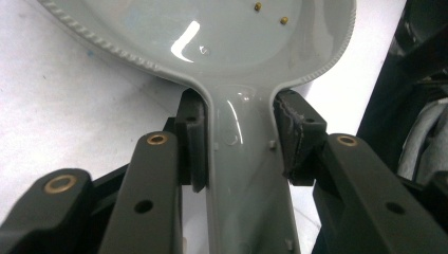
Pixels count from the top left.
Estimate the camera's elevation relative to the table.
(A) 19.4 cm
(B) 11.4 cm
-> (B)
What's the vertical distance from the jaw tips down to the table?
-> 1.9 cm
